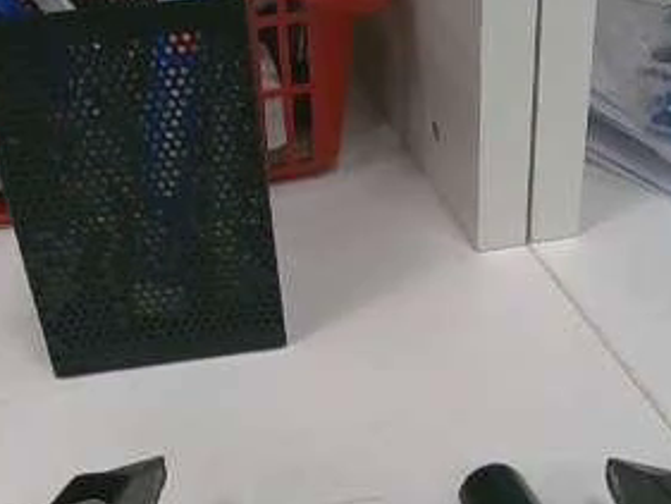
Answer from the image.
Length of the straight line joining the point at (144, 244) and the black pen cup at (127, 161)?
(A) 0.016 m
(B) 0.026 m
-> B
Estimate depth: the point at (354, 58).
(A) 0.250 m
(B) 0.483 m
-> B
How far into the scene is the black pen cup at (127, 161), counting from the camera?
(A) 0.140 m
(B) 0.451 m
(C) 0.810 m
(D) 0.251 m
-> D
